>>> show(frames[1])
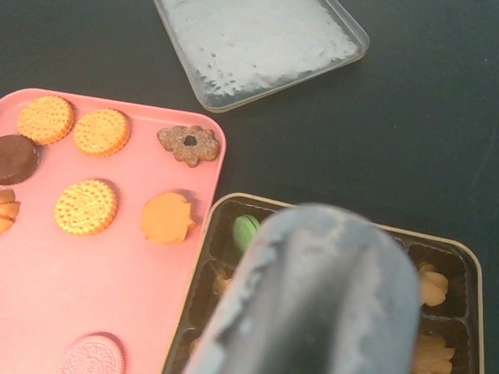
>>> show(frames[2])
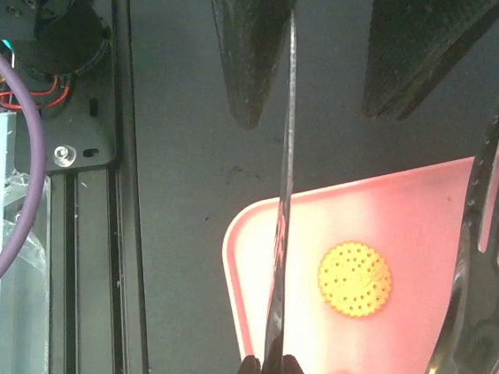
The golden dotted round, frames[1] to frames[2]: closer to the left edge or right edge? Right edge
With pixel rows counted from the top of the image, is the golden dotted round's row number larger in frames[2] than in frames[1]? Yes
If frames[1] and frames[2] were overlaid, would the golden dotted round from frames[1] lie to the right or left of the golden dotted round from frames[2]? Left
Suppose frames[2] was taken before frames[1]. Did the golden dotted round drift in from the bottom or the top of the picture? The bottom
